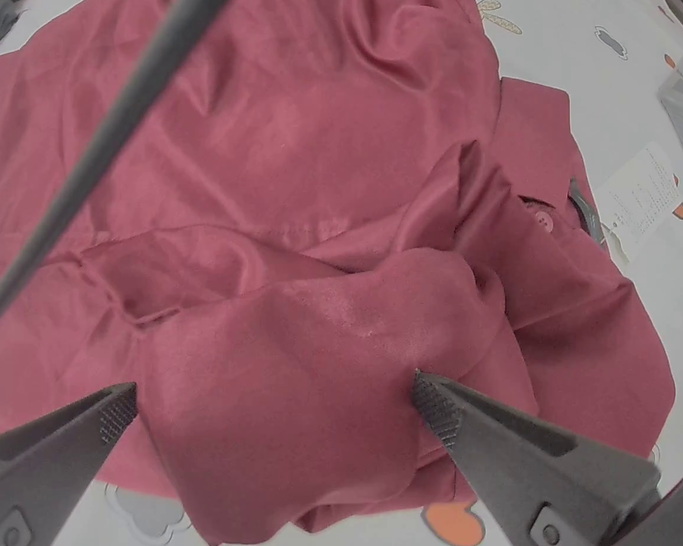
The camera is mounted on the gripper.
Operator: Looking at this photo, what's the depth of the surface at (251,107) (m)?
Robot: Maybe 0.156 metres.
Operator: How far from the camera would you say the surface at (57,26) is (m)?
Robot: The camera is 0.117 metres from the surface at (57,26).
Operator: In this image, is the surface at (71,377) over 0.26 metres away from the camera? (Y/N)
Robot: N
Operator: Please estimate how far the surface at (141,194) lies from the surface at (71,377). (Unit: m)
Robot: About 0.104 metres, straight-line.
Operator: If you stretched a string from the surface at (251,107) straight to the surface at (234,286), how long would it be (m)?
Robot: Just about 0.107 metres.
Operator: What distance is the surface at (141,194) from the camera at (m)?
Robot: Somewhere near 0.137 metres.
